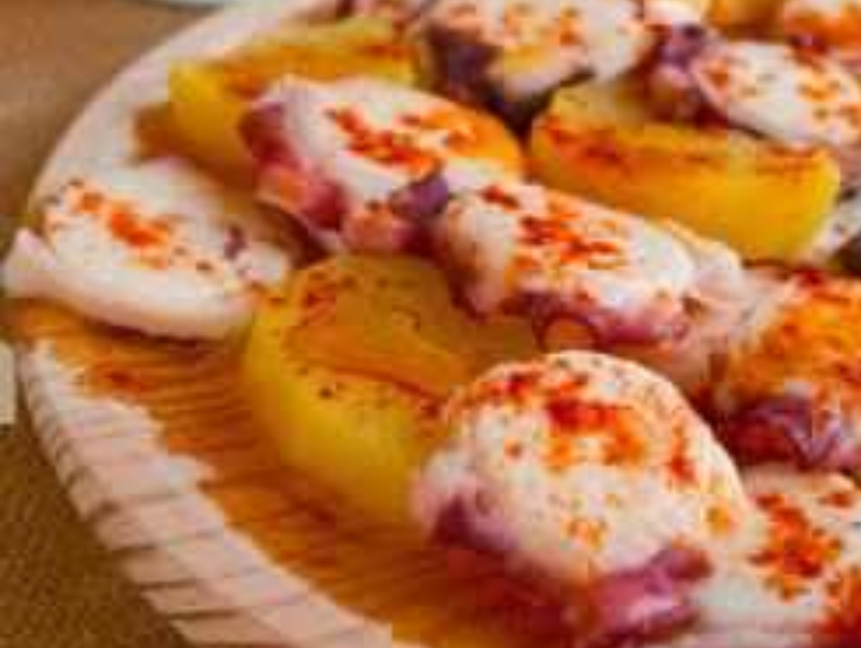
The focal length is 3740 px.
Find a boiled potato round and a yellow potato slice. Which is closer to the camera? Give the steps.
Boiled potato round: pixel (365, 373), depth ≈ 54.9 cm
Yellow potato slice: pixel (684, 169), depth ≈ 60.5 cm
Comparison: 54.9 < 60.5
Closer: boiled potato round
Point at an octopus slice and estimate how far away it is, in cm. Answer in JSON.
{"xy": [582, 488], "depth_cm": 51.5}
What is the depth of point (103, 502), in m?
0.536
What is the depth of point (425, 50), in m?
0.649
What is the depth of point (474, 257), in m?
0.564
